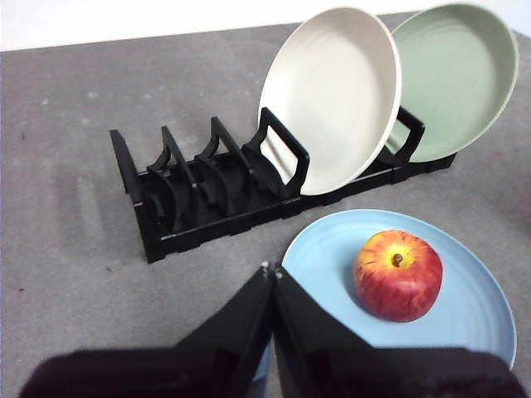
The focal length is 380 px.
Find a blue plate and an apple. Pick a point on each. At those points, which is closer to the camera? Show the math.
Blue plate: pixel (469, 317), depth ≈ 34.0 cm
Apple: pixel (397, 267), depth ≈ 30.5 cm
Depths: 30.5 < 34.0
Answer: apple
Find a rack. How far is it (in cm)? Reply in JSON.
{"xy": [211, 196], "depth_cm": 41.6}
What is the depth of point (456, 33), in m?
0.470
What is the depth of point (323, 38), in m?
0.427
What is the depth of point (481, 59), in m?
0.446
